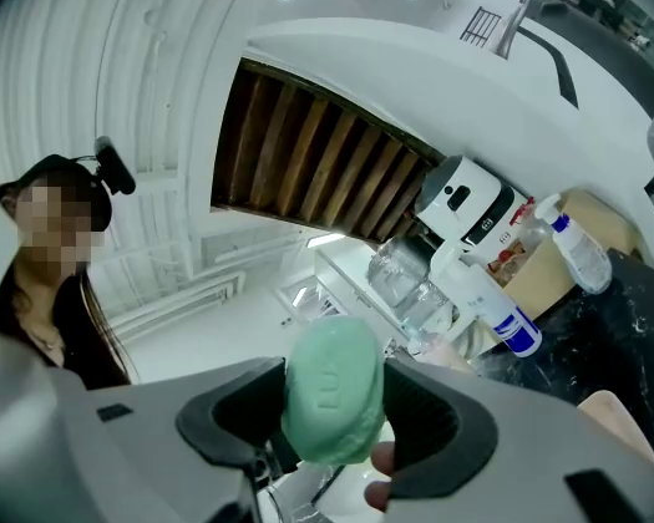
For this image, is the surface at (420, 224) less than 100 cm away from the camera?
Nope
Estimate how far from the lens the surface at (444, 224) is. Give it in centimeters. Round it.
107 cm
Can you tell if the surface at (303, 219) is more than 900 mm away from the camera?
Yep
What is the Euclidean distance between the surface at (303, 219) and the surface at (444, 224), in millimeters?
1445 mm
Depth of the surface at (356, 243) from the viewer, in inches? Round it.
162 in
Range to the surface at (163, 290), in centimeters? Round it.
192 cm
